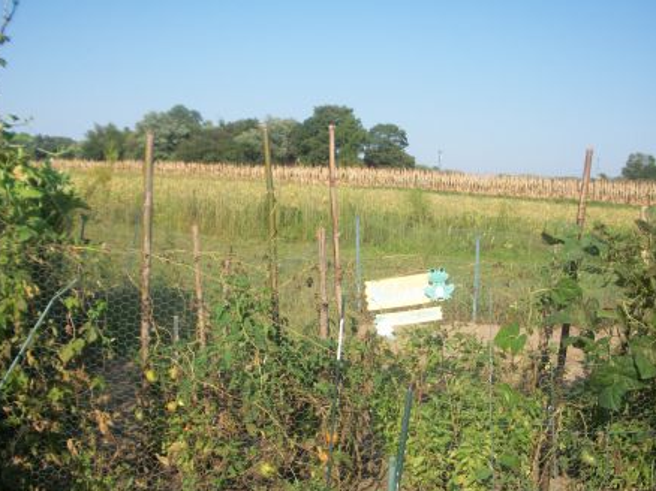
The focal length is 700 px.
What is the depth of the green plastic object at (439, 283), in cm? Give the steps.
Opposite edges: (439, 268), (439, 301)
Actual size: about 22.1 cm
Apparent size = 301 - 268 = 33 px
Depth = focal length * actual size / apparent size = 700 * 22.1 / 33 = 468.8 cm
